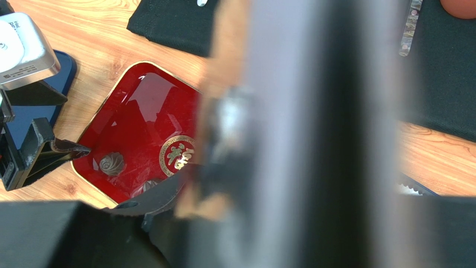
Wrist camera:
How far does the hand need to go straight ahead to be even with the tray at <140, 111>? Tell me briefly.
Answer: Estimated 0.141 meters.
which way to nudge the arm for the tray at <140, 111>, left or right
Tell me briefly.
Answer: That's left.
